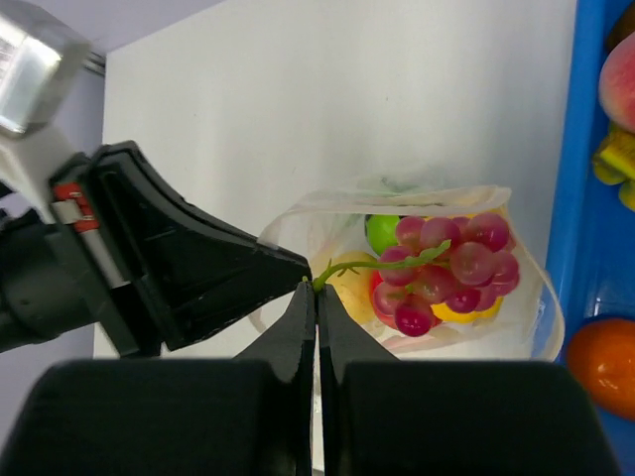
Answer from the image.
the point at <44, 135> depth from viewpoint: 15 cm.
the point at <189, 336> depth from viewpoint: 20 cm.
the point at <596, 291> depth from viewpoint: 36 cm.
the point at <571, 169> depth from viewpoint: 28 cm.
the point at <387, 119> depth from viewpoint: 48 cm.
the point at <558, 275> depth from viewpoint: 28 cm.
